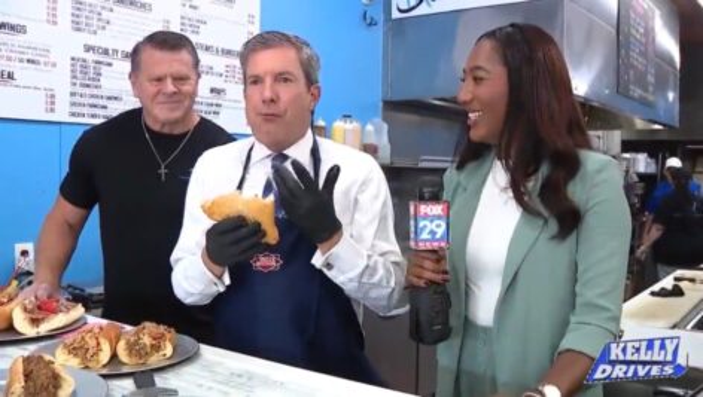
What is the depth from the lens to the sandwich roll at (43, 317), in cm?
138.0
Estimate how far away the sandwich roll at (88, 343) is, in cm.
117.3
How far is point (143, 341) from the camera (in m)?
1.19
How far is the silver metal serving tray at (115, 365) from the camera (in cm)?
120.2
